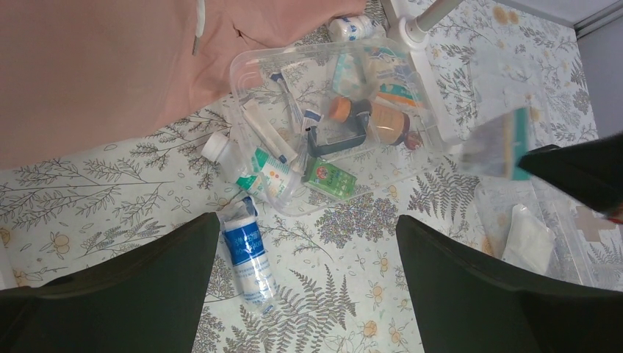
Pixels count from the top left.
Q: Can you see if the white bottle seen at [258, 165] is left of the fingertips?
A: Yes
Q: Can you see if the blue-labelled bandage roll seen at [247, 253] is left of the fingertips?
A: Yes
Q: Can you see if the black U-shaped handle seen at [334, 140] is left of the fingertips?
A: No
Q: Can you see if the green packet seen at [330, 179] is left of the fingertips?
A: No
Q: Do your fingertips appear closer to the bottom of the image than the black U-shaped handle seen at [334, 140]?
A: Yes
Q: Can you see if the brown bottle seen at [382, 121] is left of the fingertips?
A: No
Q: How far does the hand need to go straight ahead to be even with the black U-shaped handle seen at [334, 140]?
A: About 19.0 cm
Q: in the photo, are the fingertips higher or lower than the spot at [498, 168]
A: Lower
